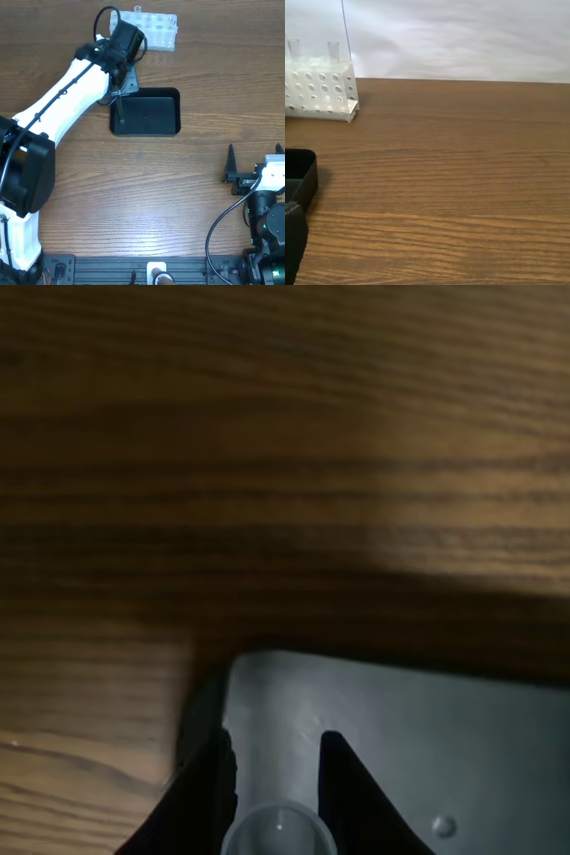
Which way is the rack at pixel <297, 88> from the gripper, left or right? Answer in JSON. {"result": "left"}
Estimate depth: the rack at pixel <297, 88>. Use cm. Answer in JSON. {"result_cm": 44.6}
